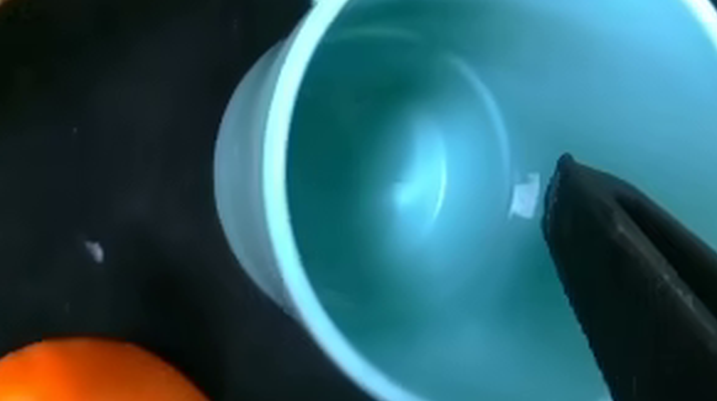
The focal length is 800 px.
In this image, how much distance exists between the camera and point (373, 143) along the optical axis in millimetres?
201

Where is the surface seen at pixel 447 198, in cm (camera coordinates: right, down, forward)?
(2.0, 0.0, 20.0)

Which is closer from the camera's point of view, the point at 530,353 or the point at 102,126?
the point at 530,353

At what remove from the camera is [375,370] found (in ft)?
0.386

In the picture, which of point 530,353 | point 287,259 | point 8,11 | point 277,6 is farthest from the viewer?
point 277,6

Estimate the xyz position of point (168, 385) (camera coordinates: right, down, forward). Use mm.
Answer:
(-40, 40, 165)

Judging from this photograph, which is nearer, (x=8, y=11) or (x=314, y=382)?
(x=8, y=11)

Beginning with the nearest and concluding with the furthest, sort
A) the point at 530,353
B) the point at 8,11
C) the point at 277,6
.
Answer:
the point at 530,353 → the point at 8,11 → the point at 277,6

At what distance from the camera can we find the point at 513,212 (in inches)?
7.25

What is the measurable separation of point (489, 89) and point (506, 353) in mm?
63

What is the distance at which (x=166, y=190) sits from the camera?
19.8 cm

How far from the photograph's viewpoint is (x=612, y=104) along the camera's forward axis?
15.5cm

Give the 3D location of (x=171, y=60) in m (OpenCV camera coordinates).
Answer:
(-0.047, -0.036, 0.198)

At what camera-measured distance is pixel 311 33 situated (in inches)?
4.32

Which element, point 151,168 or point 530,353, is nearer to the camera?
point 530,353

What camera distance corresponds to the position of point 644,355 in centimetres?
10.6

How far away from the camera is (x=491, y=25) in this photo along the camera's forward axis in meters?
0.165

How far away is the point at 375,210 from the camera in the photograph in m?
0.202

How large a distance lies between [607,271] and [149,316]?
0.399 feet

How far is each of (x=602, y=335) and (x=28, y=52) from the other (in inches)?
5.68

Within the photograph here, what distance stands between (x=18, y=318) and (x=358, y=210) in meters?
0.090

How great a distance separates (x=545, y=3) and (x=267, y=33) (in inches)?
3.16
